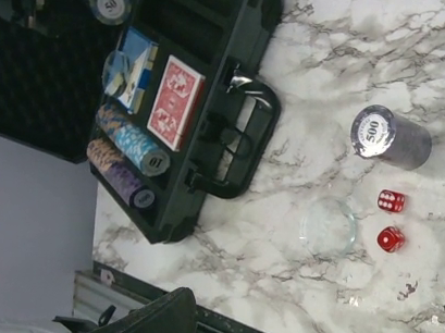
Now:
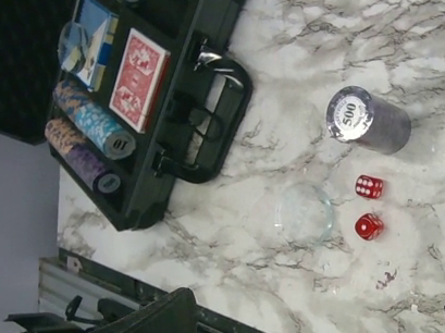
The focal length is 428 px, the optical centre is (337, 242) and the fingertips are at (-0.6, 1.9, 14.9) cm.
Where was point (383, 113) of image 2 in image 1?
[405, 131]
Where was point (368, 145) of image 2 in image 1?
[390, 160]
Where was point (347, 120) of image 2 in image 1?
[370, 136]
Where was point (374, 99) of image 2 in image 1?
[396, 117]
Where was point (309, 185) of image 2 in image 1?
[333, 200]
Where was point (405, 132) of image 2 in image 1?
[426, 148]
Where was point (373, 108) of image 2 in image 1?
[395, 125]
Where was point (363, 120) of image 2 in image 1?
[385, 136]
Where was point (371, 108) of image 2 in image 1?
[393, 125]
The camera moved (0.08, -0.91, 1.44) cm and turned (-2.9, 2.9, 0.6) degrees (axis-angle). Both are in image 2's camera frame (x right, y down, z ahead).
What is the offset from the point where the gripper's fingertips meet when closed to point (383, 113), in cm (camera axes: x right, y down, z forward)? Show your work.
Same point in image 1: (405, 131)
Lens distortion: small
With the camera's turn undone = (405, 131) rotated by (2.9, -2.9, -0.6) degrees = (382, 108)
Parallax in y = 108 − 113 = -5 px, too small to triangulate
Depth ≈ 30.8 cm
Right of the camera = (x − centre x) × depth / focal length = (383 − 337) × 30.8 / 428 = 3.3 cm
Down from the camera = (y − centre y) × depth / focal length = (113 − 242) × 30.8 / 428 = -9.3 cm
From the fingertips = (right, down, depth) − fingertips = (3.3, -9.3, 30.8) − (-0.6, 1.9, 14.9) = (3.9, -11.2, 15.9) cm
Between the fingers? no
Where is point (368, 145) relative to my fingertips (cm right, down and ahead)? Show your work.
Same point in image 1: (390, 160)
Lens distortion: small
With the camera's turn undone = (390, 160) rotated by (2.9, -2.9, -0.6) degrees = (368, 137)
Parallax in y = 137 − 145 = -8 px, too small to triangulate
Depth ≈ 32.3 cm
Right of the camera = (x − centre x) × depth / focal length = (368 − 337) × 32.3 / 428 = 2.3 cm
Down from the camera = (y − centre y) × depth / focal length = (145 − 242) × 32.3 / 428 = -7.3 cm
From the fingertips = (right, down, depth) − fingertips = (2.3, -7.3, 32.3) − (-0.6, 1.9, 14.9) = (2.9, -9.2, 17.4) cm
Between the fingers? no
